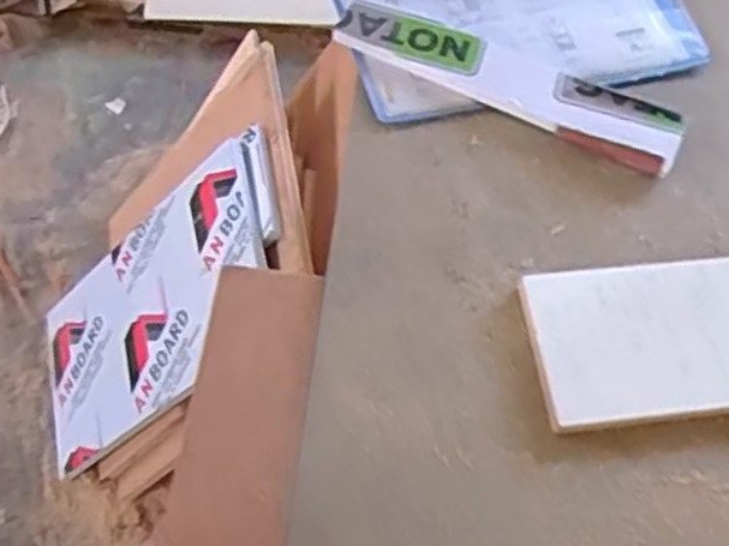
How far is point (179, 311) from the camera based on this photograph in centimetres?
127.4

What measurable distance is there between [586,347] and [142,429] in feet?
2.652

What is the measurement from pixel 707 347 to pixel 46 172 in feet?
4.524

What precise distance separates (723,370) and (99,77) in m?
1.485

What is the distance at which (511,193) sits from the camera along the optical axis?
79.8cm

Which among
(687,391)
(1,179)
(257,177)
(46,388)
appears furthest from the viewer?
(1,179)

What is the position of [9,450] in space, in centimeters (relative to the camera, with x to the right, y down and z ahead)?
(-57.3, 28.6, 142.9)

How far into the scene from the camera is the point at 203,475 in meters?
0.658

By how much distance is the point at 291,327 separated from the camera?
70.3 cm

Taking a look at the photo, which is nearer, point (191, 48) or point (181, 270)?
point (181, 270)

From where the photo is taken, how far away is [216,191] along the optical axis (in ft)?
4.119

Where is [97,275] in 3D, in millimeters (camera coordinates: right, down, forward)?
(-439, 4, 1453)

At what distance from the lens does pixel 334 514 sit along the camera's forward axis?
647 mm

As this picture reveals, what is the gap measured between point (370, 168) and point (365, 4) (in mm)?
185

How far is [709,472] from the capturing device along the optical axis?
2.233 ft

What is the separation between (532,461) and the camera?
67.3 cm

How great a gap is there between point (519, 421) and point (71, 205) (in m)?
1.246

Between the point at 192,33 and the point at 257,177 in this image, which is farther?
the point at 192,33

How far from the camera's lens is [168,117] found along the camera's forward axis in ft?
5.934

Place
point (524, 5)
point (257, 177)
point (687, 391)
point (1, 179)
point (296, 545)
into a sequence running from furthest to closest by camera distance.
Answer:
point (1, 179) → point (257, 177) → point (524, 5) → point (687, 391) → point (296, 545)

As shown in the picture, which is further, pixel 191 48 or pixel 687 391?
pixel 191 48

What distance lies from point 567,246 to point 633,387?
0.142 metres

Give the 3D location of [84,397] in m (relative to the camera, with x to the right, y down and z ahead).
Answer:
(-0.442, 0.197, 1.396)
